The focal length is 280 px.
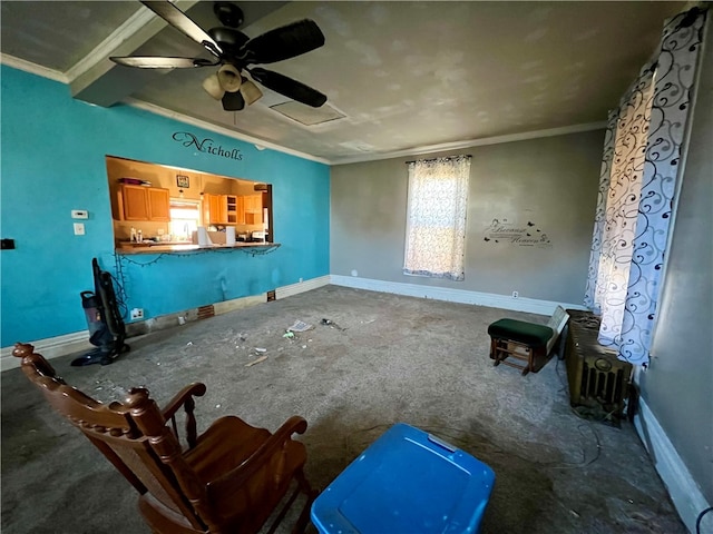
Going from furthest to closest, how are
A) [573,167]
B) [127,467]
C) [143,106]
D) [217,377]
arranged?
[573,167] → [143,106] → [217,377] → [127,467]

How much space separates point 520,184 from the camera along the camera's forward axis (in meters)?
4.09

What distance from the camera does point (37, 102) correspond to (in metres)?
2.39

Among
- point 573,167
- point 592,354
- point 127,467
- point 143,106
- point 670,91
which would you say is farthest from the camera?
point 573,167

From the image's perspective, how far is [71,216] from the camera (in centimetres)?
267

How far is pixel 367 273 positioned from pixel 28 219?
451cm

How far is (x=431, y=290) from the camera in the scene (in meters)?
4.96

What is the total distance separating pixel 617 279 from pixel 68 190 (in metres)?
4.72

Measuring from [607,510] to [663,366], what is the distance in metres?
0.85

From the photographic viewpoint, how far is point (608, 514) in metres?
1.25

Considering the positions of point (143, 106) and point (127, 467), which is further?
point (143, 106)

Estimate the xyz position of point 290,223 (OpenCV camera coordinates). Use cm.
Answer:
(-120, -79, 501)

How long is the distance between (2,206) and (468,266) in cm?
533

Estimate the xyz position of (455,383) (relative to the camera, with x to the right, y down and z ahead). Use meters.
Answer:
(0.82, 0.96, 2.30)

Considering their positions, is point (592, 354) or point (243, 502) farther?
point (592, 354)

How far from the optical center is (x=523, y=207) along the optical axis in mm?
4105

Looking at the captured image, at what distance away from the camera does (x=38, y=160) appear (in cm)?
245

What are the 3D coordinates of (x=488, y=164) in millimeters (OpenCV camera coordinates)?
(2041, -1593, 4293)

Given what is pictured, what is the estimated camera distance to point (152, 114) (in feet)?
10.2

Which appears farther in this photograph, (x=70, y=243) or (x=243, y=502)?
(x=70, y=243)

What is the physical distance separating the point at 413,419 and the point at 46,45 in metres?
3.80

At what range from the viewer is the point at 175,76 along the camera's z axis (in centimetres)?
245

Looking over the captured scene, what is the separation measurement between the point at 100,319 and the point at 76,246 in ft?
2.59
